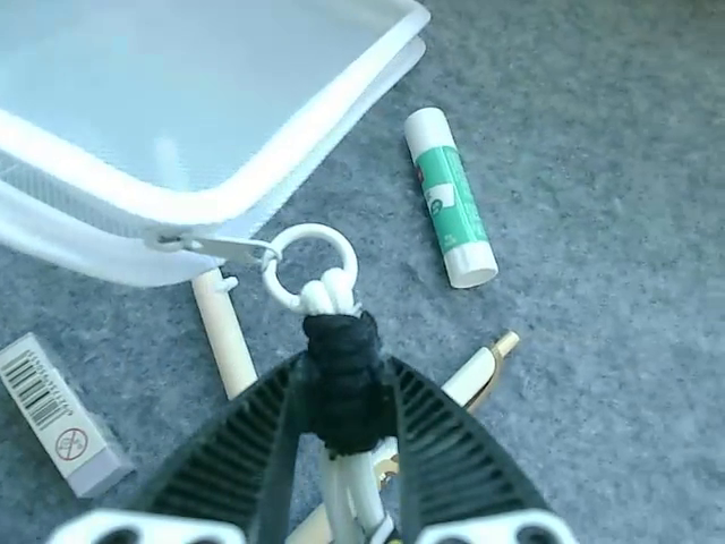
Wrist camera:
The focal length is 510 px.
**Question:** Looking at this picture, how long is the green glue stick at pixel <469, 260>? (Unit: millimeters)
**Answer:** 85 millimetres

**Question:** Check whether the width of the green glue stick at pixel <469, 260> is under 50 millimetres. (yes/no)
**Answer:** yes

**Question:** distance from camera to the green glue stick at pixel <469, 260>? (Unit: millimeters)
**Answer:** 206 millimetres

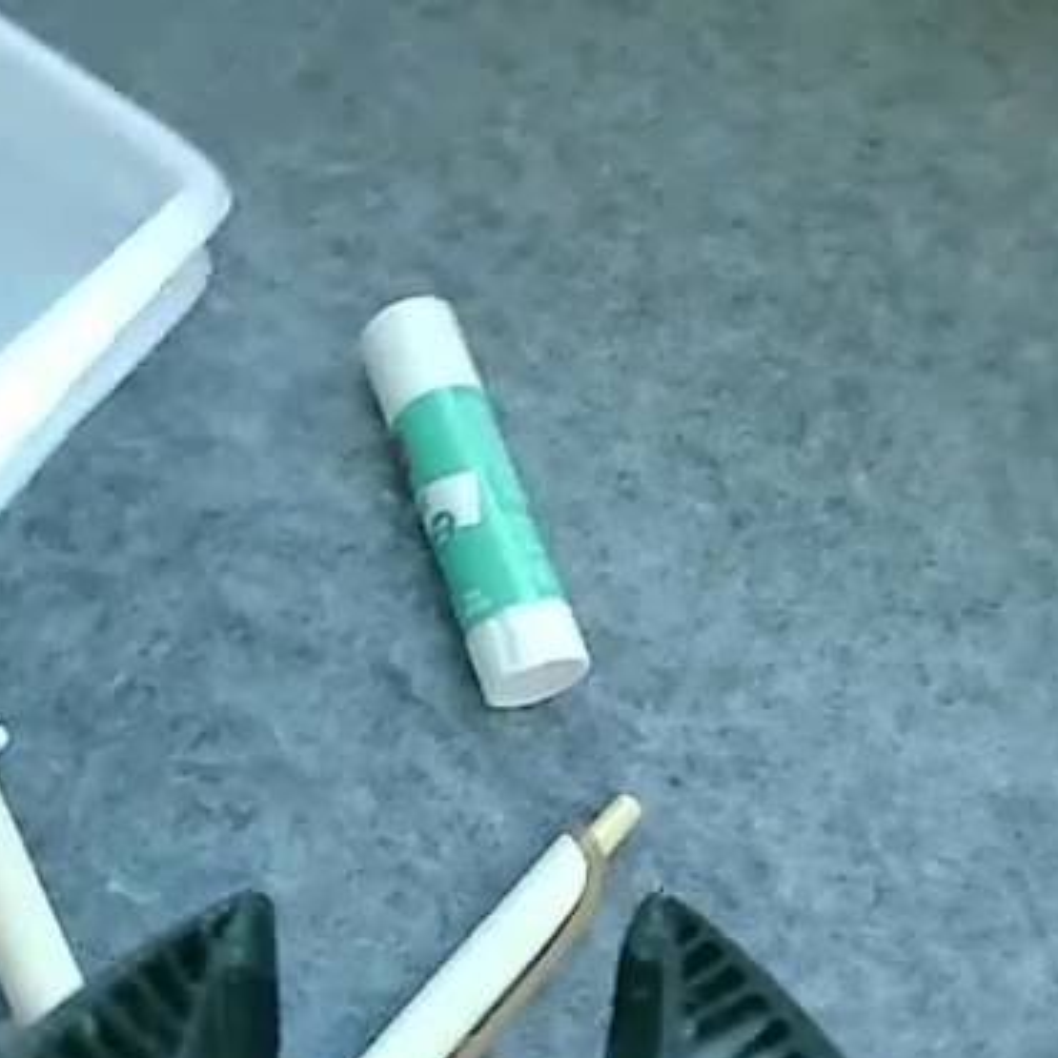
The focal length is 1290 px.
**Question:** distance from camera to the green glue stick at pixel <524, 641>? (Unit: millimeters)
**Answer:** 232 millimetres

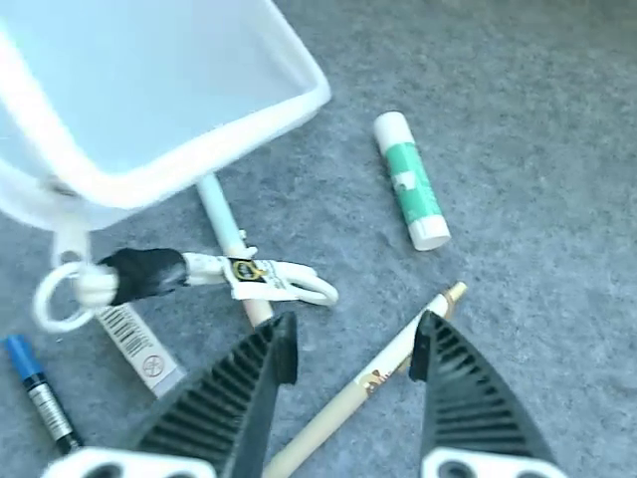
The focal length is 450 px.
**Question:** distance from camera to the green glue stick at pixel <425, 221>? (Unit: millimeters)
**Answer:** 243 millimetres

